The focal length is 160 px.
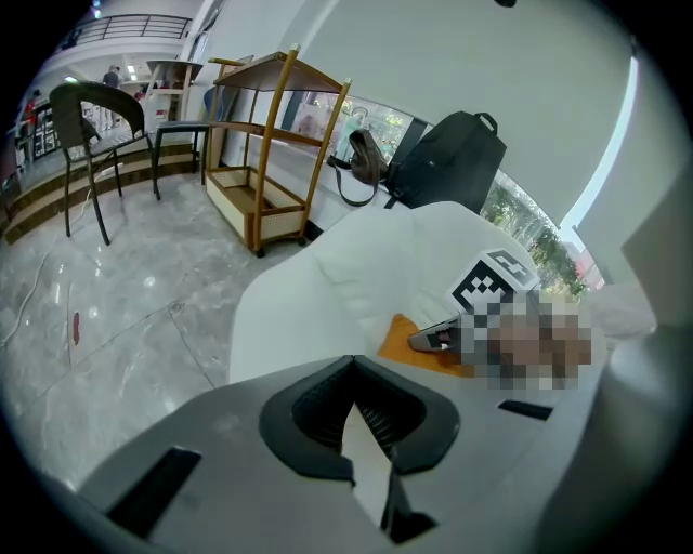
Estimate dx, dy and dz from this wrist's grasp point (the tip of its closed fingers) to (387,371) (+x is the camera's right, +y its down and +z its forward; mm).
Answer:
(13, 0, -27)

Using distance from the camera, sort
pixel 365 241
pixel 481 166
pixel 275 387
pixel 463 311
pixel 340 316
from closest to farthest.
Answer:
pixel 275 387, pixel 463 311, pixel 340 316, pixel 365 241, pixel 481 166

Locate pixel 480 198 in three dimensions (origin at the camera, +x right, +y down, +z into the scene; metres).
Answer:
(0.478, -0.287, 0.471)

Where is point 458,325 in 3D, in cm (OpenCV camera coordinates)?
(12.3, 5.5, 16.1)

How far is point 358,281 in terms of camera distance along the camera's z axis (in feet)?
0.969

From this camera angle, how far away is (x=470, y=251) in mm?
356

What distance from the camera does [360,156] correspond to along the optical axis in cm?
52.7

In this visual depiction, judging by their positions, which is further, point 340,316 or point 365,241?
point 365,241

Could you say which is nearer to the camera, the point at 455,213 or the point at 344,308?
the point at 344,308

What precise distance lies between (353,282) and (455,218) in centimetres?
32.1

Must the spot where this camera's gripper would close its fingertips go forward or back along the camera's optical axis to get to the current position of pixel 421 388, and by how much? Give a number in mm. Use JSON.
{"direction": "back", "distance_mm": 46}

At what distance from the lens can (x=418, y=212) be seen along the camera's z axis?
0.376 meters

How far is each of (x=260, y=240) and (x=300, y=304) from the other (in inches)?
18.88

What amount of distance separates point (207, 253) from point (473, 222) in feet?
2.947

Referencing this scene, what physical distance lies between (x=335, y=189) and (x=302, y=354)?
634 millimetres

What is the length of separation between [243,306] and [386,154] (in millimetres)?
957

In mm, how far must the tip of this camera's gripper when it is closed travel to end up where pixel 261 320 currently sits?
151

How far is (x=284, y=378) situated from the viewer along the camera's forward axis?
7.3cm

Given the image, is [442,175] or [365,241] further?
[442,175]

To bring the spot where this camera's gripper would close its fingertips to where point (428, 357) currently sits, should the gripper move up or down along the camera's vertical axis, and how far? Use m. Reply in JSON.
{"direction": "down", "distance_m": 0.080}

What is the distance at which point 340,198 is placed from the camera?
2.149 feet

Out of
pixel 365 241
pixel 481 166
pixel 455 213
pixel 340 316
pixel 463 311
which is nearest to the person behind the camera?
pixel 463 311

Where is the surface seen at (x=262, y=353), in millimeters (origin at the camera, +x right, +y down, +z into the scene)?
(-108, 96, 179)

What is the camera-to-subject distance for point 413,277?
14.09 inches

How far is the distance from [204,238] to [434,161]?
0.952m

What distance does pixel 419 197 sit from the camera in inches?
20.87

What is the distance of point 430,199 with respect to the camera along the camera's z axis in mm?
518
